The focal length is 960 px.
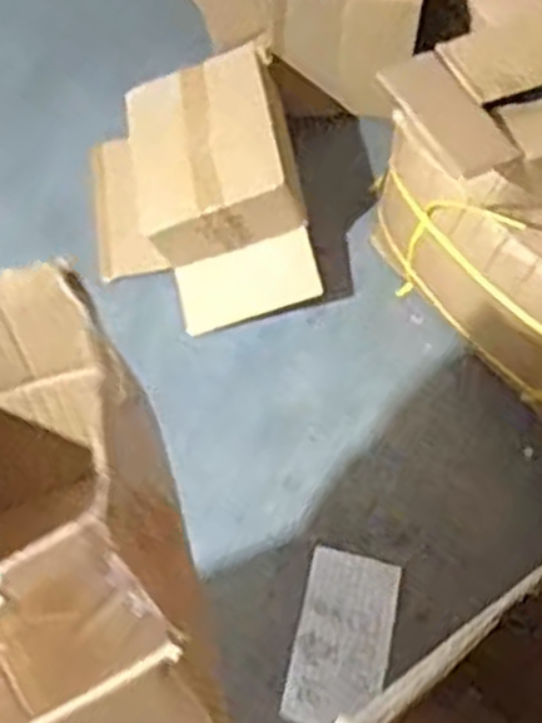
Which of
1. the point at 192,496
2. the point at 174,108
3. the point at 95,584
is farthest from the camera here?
the point at 174,108

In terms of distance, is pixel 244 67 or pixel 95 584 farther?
pixel 244 67

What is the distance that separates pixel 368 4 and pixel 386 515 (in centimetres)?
81.2

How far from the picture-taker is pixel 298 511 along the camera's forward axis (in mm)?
1424

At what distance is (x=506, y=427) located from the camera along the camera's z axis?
4.801 ft

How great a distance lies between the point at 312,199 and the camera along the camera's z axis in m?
1.734

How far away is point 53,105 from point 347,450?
0.980m

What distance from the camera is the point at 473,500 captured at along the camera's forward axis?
1438 millimetres

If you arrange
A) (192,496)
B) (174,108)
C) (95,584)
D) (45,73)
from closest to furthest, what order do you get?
(95,584)
(192,496)
(174,108)
(45,73)

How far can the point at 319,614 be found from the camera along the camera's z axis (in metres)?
1.330

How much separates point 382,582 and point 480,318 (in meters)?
0.385

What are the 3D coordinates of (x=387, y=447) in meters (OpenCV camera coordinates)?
(0.173, 0.125, 1.461)

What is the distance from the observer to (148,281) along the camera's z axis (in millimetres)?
1536

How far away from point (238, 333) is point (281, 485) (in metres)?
0.260

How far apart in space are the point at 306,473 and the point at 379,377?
0.186 m

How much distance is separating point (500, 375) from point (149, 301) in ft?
1.828

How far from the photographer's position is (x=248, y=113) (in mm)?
1495

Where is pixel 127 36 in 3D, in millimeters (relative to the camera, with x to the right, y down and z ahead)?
(-318, -714, 2043)

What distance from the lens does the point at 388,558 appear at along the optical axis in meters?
1.370

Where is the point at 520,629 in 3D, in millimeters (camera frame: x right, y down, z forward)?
(195, 207, 789)

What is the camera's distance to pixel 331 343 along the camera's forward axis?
1.535 m

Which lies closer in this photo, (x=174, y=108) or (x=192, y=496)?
(x=192, y=496)

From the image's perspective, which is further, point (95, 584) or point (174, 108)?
point (174, 108)
